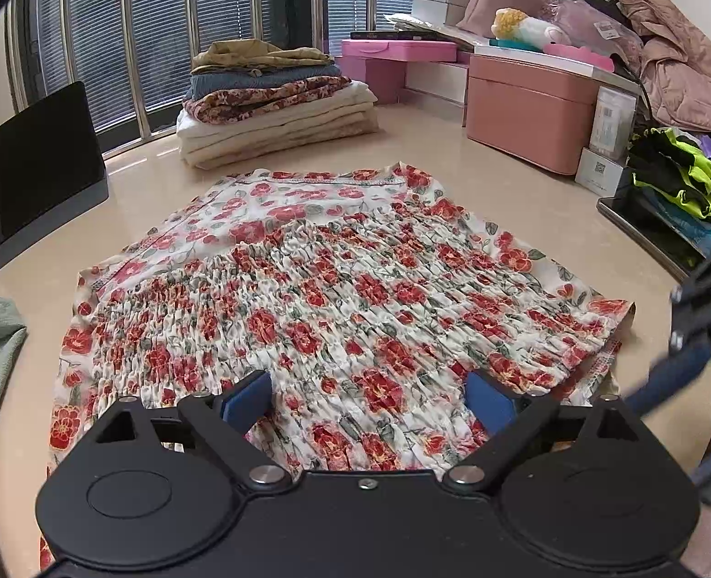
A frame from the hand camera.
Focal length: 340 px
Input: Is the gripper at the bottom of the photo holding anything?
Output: No, its jaws look open and nothing appears to be gripped between them.
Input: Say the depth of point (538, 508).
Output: approximately 0.041m
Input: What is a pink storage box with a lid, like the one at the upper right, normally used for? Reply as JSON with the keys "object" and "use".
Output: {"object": "pink storage box", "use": "keeping small items together and tidy"}
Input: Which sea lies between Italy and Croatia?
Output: The Adriatic Sea
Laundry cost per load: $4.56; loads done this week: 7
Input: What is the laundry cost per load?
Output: The laundry cost per load is $4.56.
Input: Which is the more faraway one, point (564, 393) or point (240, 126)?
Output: point (240, 126)
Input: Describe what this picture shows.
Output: A black gripper with blue pads is in front of a gathered white fabric item with red flowers, spread on a smooth tan table with folded cloths, a pink box and other belongings behind it.
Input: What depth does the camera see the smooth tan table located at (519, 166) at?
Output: approximately 0.359m
